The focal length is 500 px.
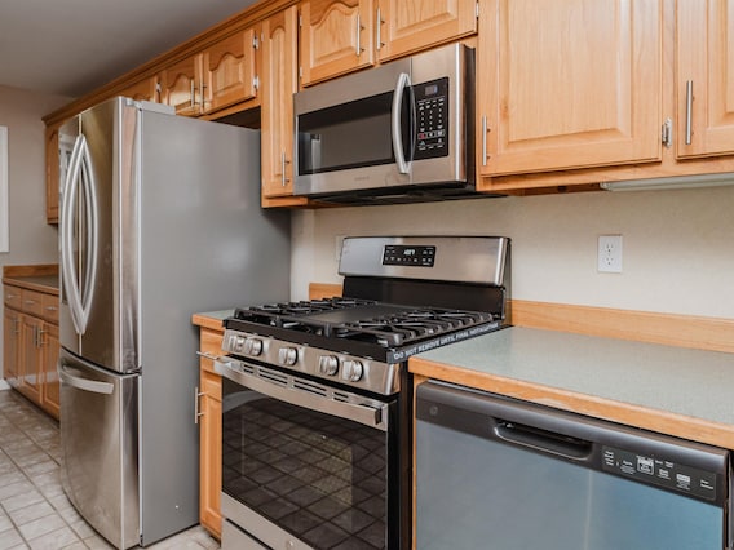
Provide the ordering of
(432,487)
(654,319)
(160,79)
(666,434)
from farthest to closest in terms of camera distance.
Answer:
(160,79) > (654,319) > (432,487) > (666,434)

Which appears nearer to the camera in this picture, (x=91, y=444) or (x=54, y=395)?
(x=91, y=444)

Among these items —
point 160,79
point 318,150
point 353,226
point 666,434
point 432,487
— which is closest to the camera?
point 666,434

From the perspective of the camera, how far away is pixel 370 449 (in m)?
1.36

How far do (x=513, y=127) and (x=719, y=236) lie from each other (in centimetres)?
65

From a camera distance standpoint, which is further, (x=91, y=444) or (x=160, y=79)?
(x=160, y=79)

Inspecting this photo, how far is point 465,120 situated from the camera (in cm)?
155

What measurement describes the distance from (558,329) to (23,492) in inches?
101

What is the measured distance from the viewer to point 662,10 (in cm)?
117

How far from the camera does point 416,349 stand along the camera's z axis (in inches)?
53.7

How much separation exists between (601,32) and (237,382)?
1.54 metres

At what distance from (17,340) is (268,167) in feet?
9.28

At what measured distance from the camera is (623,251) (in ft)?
5.09

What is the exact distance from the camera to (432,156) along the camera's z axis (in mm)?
1587

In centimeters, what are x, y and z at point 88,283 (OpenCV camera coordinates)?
(-114, 3, 207)

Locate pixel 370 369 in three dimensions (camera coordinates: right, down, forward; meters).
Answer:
(0.01, 0.25, 1.33)

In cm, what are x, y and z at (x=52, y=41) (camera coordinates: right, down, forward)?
(-188, -139, 302)

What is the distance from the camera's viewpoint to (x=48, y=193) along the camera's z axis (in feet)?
13.8

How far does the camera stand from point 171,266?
80.1 inches

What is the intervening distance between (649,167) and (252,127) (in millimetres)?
2092

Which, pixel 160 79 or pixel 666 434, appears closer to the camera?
pixel 666 434

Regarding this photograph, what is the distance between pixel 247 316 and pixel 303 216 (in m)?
0.83

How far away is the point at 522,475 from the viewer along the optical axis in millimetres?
1055
